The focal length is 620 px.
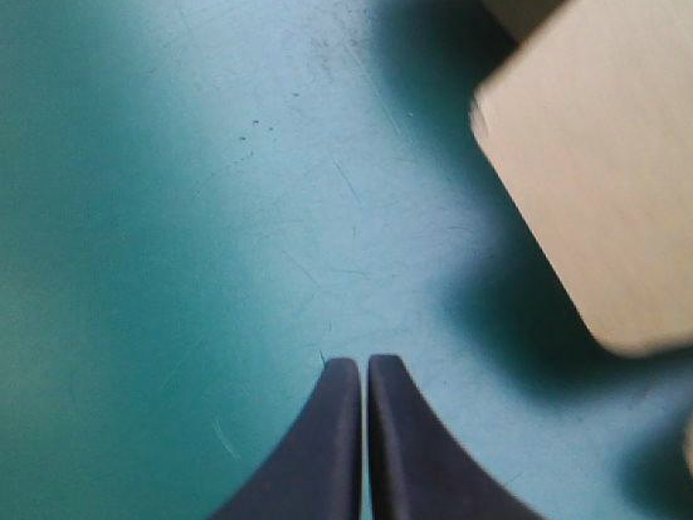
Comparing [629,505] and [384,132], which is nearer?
[629,505]

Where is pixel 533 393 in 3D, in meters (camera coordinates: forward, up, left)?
(0.270, -0.057, -0.081)

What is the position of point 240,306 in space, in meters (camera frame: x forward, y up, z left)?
(0.296, -0.022, 0.050)

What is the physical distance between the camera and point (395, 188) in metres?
0.322

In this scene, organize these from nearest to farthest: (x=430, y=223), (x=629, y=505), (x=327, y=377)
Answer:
(x=327, y=377) < (x=629, y=505) < (x=430, y=223)

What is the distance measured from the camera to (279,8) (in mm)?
387

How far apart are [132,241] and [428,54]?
19.7cm

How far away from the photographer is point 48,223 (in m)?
0.324

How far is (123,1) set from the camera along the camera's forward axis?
399 millimetres

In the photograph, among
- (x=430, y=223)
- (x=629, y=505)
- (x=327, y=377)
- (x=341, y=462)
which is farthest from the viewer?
(x=430, y=223)

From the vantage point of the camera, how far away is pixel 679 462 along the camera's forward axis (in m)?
0.254

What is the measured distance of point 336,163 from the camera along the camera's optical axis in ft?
1.085

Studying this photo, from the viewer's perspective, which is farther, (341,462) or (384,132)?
(384,132)

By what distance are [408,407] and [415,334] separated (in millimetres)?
192

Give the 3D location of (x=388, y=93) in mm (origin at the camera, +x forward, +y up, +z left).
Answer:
(351, 95, -24)

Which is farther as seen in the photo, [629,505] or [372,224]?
[372,224]

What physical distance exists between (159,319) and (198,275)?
27 mm

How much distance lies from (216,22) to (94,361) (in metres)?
0.219

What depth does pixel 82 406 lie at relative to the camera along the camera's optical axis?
0.915 feet

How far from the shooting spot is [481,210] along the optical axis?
313mm

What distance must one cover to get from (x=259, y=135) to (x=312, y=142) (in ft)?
0.098

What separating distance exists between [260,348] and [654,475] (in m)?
0.172

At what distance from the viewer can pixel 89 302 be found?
11.87 inches
